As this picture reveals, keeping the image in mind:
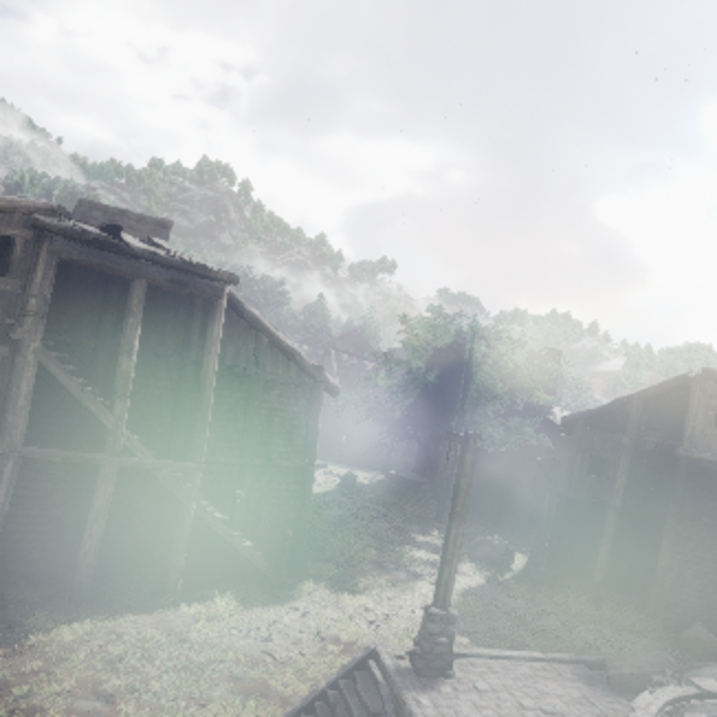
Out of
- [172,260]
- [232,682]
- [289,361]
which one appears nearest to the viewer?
[232,682]

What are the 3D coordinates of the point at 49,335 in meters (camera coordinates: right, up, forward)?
(-8.18, 0.54, 20.56)

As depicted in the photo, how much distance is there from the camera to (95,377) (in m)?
21.2

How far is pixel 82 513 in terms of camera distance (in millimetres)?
21205

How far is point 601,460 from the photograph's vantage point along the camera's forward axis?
110 feet

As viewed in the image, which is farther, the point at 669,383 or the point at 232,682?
the point at 669,383

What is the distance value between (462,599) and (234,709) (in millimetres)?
11582

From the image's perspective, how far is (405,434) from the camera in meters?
35.9

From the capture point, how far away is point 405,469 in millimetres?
58325

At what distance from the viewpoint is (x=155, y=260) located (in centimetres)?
1963

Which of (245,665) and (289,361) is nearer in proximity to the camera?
(245,665)

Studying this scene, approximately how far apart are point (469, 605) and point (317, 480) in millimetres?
17794

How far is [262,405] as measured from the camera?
79.9ft

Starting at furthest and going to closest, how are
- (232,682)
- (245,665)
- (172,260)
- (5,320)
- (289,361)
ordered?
(289,361), (172,260), (5,320), (245,665), (232,682)

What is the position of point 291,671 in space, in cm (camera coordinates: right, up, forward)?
(-142, -713, 1600)

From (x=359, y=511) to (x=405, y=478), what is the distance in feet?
31.5

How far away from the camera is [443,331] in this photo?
117ft

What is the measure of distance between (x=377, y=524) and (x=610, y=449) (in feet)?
36.3

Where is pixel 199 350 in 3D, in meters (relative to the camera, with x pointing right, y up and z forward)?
(-4.80, 0.15, 23.01)

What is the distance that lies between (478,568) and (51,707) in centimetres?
1804

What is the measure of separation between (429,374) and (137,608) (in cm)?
1986

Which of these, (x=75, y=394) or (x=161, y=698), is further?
(x=75, y=394)

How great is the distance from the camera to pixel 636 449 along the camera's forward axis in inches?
1126
